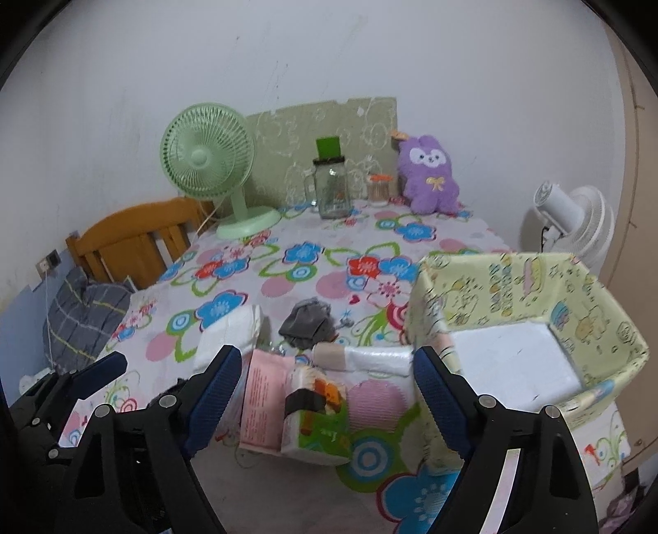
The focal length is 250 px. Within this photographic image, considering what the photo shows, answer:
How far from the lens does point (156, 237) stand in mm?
762

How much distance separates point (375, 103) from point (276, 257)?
469mm

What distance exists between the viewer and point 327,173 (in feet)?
1.673

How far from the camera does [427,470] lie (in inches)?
5.60

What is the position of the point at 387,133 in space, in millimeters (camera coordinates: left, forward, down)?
(-158, 566, -386)

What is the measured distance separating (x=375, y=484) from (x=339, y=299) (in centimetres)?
23.0

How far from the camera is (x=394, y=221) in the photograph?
1.701ft

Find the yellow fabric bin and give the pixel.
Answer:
[592,296]

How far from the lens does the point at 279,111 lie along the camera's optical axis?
0.548m

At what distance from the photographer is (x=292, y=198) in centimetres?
69.0

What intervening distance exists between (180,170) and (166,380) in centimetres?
41.3

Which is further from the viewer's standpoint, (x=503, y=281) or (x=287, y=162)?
(x=287, y=162)

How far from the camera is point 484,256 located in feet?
0.646

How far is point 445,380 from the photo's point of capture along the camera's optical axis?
0.272ft

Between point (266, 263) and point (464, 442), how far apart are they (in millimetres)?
416

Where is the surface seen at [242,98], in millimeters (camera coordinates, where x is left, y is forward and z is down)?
(227, 521, -493)

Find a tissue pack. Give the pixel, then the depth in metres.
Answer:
[315,427], 0.149 metres

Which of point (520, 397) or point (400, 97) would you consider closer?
point (520, 397)

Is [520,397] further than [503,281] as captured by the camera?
No
